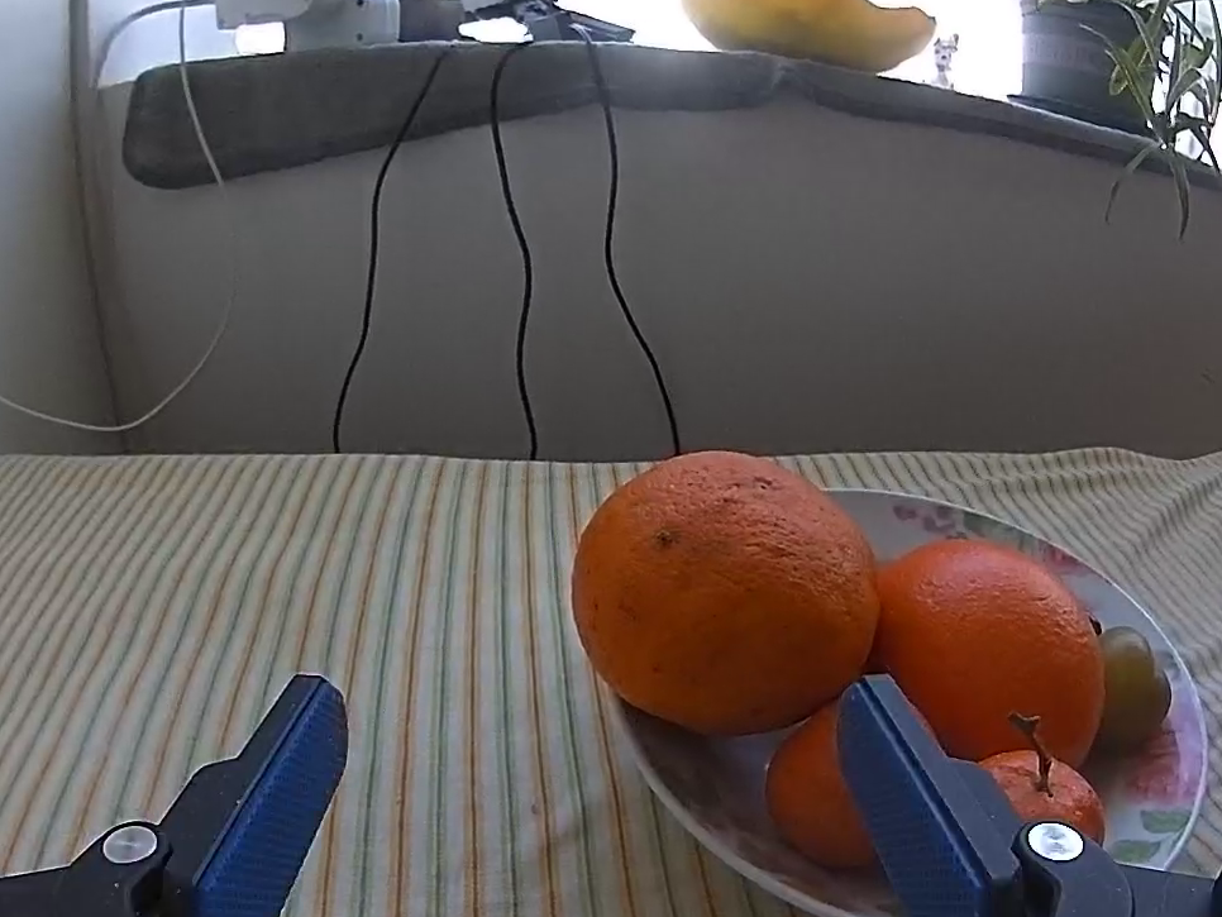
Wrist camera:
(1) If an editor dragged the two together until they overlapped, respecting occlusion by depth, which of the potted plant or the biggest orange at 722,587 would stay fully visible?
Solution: the biggest orange
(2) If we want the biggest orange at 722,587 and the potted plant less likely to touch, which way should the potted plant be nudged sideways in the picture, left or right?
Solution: right
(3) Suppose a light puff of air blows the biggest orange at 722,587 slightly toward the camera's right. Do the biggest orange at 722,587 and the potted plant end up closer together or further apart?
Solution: closer together
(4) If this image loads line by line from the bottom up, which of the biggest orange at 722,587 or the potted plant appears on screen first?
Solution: the biggest orange
